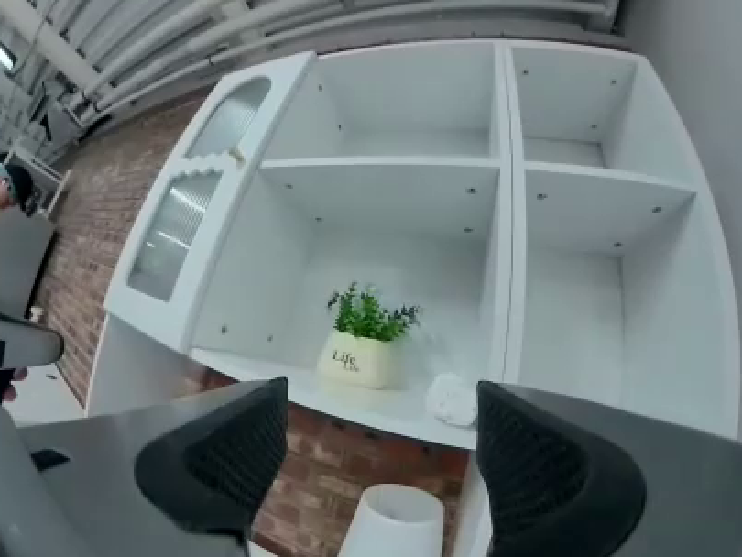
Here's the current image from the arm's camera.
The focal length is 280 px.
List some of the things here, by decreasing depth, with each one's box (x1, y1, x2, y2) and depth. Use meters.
- potted green plant: [319, 282, 421, 388]; 0.426 m
- white round object: [425, 374, 478, 427]; 0.266 m

